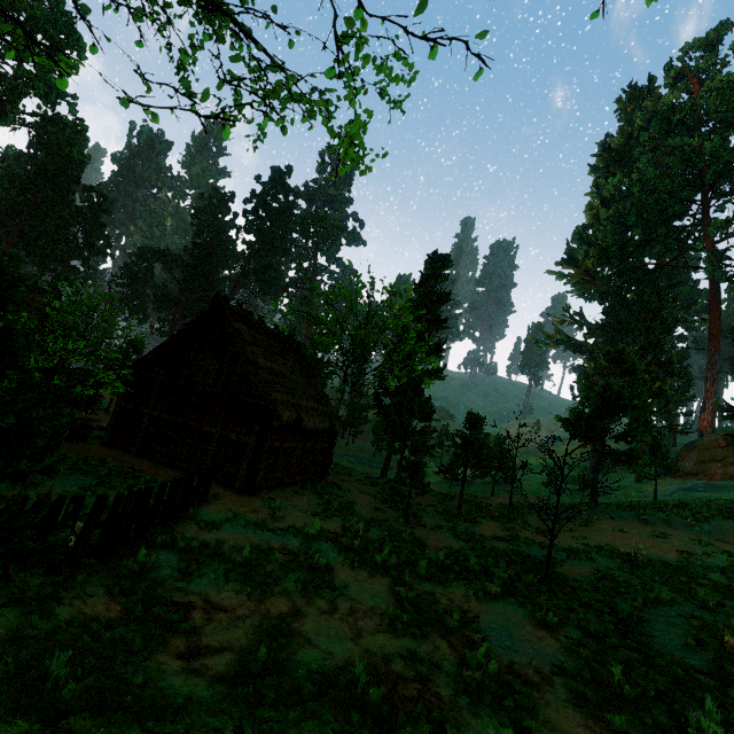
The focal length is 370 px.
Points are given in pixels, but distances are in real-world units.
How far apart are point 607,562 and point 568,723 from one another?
9883 millimetres

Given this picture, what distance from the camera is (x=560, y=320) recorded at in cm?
6638

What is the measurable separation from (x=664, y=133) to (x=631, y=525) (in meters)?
59.3

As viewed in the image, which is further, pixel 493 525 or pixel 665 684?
pixel 493 525

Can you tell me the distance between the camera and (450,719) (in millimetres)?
5277

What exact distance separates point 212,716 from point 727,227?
61198 mm

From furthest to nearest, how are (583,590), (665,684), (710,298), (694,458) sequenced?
(710,298) > (694,458) > (583,590) > (665,684)

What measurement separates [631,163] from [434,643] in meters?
76.6

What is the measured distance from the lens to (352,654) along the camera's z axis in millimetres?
6379

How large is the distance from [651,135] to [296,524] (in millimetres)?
67979

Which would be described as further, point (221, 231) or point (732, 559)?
point (221, 231)

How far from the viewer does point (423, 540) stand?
46.6 ft

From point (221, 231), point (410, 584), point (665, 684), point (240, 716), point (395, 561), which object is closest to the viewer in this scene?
point (240, 716)

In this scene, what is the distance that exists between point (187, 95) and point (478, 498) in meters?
36.0

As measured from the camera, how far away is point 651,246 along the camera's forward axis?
56.7 m

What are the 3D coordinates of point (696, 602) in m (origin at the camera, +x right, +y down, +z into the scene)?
(8.66, 6.19, 9.64)

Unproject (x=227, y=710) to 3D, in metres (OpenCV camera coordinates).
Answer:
(-1.71, 4.21, 4.50)

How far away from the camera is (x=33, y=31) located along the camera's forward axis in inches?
1933

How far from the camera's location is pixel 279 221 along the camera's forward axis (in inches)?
2515

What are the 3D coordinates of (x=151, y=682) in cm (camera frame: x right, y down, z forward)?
(-267, 393, 456)

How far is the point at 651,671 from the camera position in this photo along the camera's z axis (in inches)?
285

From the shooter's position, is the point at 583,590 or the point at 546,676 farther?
the point at 583,590

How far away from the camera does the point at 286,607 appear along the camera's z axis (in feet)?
24.1
